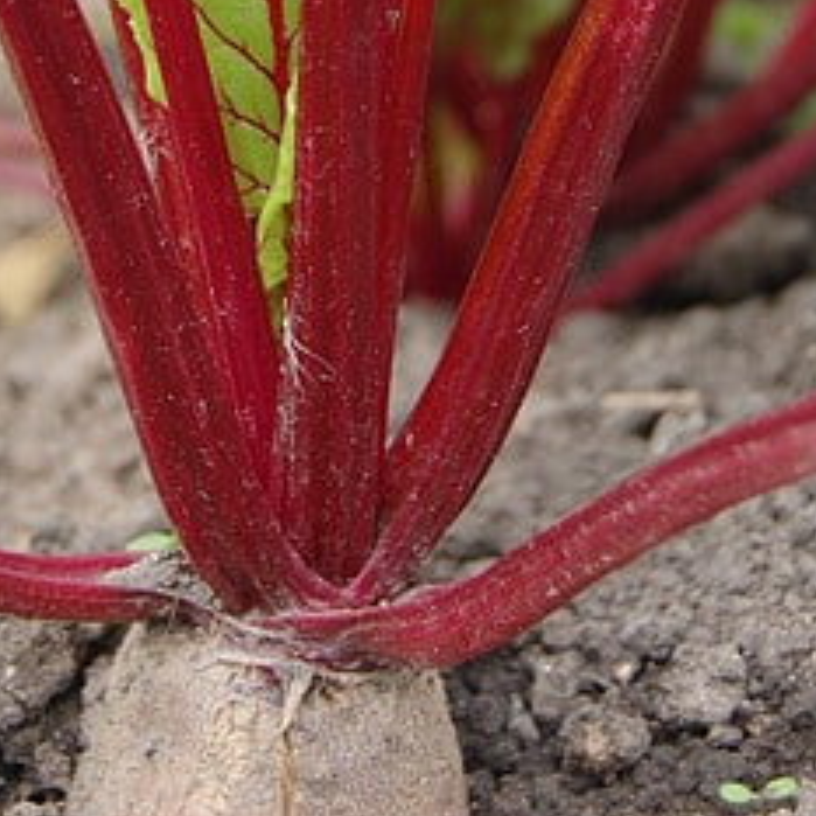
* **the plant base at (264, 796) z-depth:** 22.0 inches
